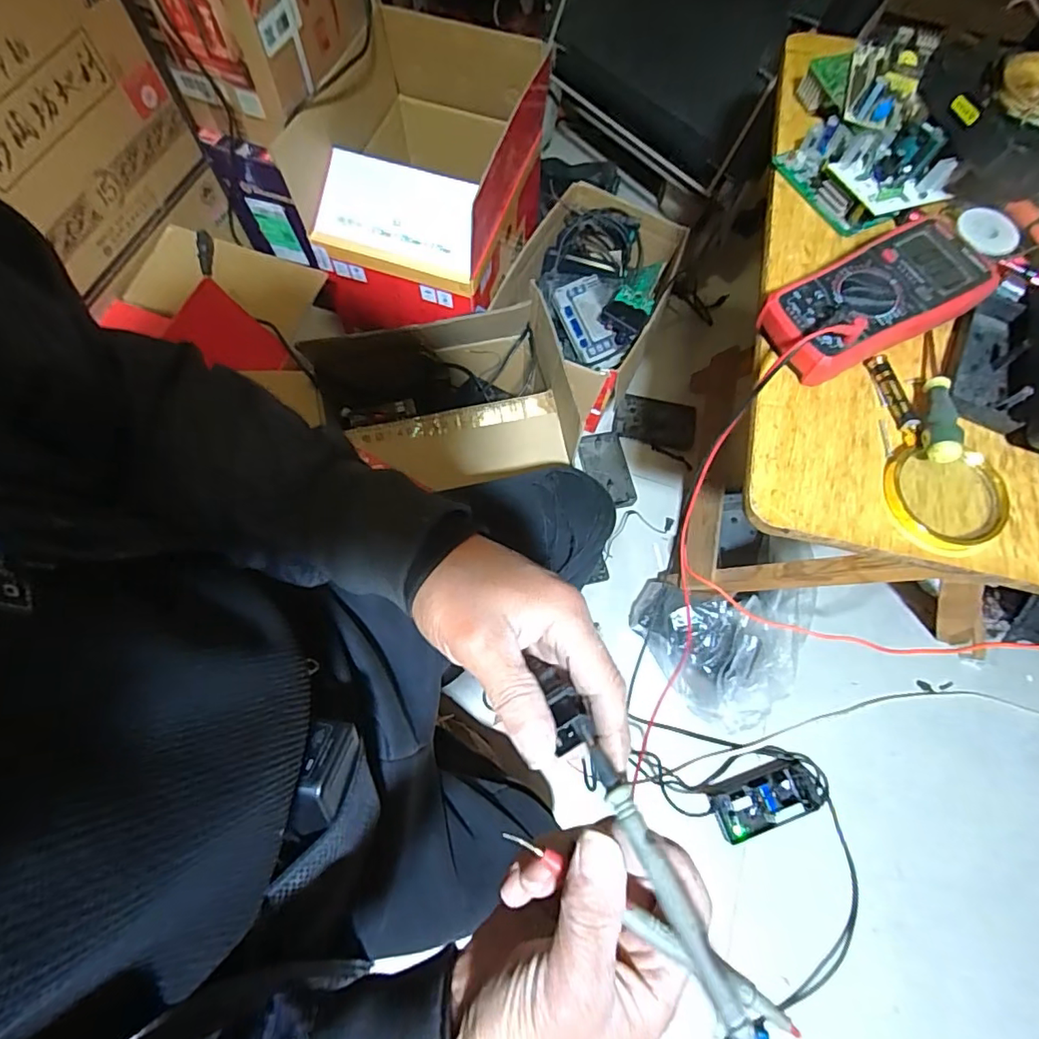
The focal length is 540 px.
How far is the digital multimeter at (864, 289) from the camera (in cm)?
47.6
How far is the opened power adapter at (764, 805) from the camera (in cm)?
84.3
